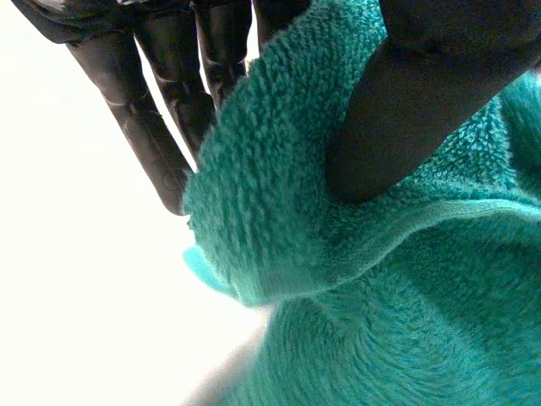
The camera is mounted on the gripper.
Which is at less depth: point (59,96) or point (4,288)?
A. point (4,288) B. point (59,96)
A.
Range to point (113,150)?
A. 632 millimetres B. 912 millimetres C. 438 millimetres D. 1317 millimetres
A.
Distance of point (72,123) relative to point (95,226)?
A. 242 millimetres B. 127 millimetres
A.
